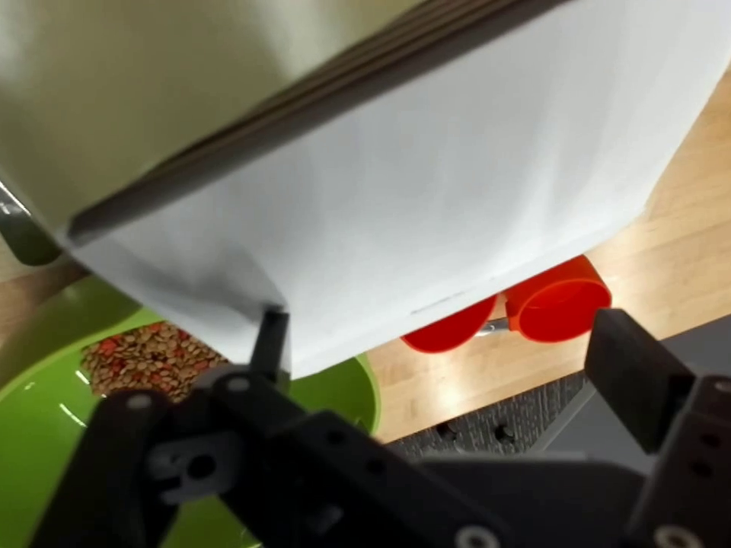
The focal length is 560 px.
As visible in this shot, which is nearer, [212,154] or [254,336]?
[212,154]

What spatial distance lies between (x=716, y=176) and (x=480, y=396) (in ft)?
0.79

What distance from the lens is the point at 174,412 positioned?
0.358 ft

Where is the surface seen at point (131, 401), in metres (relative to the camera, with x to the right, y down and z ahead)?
(-0.044, 0.024, 0.102)

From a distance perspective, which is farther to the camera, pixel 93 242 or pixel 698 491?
pixel 93 242

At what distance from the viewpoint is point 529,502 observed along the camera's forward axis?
0.288 ft

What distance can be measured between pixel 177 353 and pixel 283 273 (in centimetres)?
18.7

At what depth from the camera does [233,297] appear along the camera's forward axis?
0.452 feet

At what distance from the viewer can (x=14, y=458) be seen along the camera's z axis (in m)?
0.25

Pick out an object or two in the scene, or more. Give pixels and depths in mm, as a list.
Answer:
- green bowl [14,449]: 249 mm

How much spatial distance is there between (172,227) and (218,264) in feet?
0.06

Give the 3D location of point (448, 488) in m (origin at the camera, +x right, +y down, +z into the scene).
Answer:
(0.012, 0.030, 0.080)

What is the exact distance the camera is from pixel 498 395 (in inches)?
19.33

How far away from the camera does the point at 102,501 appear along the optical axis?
8.0cm

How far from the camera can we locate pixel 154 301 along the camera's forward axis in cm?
12.5

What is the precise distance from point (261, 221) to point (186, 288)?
0.02 meters

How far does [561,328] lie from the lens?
0.38m

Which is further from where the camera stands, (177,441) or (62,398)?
(62,398)
